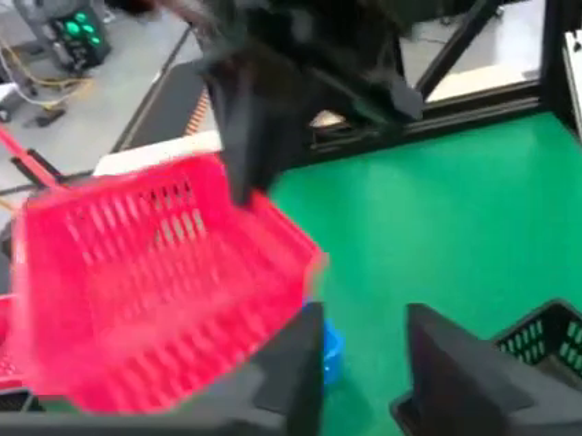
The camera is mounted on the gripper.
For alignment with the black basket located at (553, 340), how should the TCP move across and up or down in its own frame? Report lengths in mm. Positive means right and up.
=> (+165, -127)
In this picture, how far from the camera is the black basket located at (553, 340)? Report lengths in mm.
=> 343
